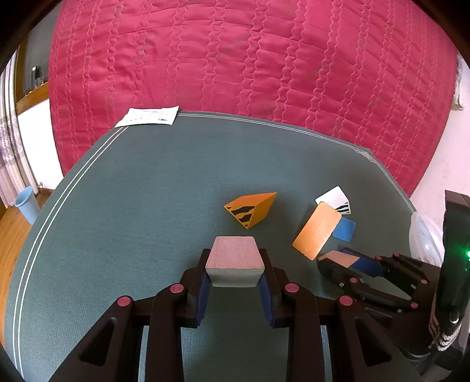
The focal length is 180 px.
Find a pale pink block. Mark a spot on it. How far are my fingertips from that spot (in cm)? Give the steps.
Where the fingertips would meet: pixel (235, 253), depth ≈ 13.1 cm
Pale pink block: pixel (234, 259), depth ≈ 10.3 cm
Forward = object depth - fingertip depth = 10.3 - 13.1 = -2.8 cm
Right of the fingertips ≈ -0.1 cm
Down from the fingertips ≈ -0.4 cm
Straight-line distance = √(forward² + right² + down²) = √((-2.8)² + (-0.1)² + (-0.4)²) = 2.8 cm
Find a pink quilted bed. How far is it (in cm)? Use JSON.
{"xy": [250, 59], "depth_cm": 34.3}
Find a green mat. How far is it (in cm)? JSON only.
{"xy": [132, 205], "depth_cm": 18.9}
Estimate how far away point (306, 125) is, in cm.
46.6
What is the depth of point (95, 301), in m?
0.108
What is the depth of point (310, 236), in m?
0.179
